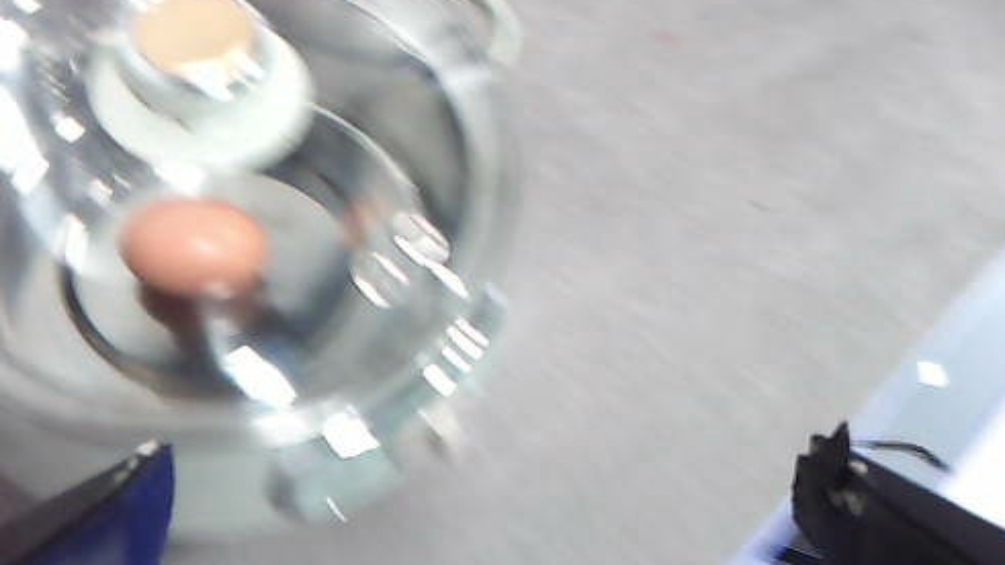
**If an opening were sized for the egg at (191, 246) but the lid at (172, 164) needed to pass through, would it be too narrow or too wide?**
too narrow

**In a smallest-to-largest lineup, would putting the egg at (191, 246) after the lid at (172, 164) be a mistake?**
yes

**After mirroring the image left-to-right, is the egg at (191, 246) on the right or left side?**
right

